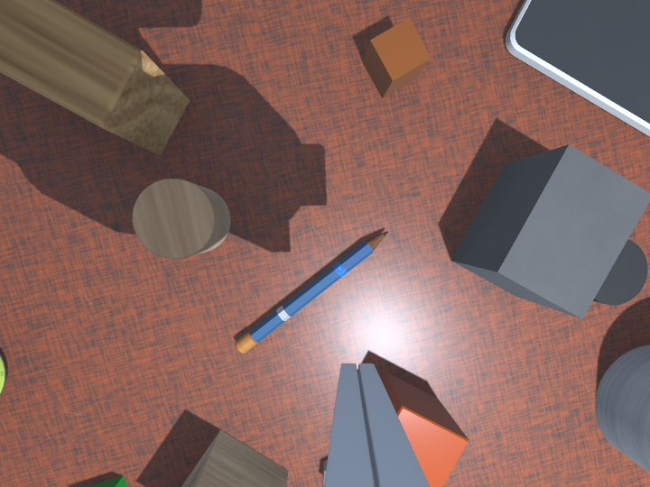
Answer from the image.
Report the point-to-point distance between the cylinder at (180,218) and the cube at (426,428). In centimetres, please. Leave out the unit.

17.2

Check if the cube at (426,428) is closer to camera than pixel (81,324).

Yes

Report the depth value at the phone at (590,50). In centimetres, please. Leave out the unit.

20.1

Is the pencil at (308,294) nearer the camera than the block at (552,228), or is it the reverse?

block

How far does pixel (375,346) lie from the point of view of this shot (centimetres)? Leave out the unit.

21.3

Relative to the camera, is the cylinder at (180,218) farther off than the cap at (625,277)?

No

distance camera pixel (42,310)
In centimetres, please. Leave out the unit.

20.1

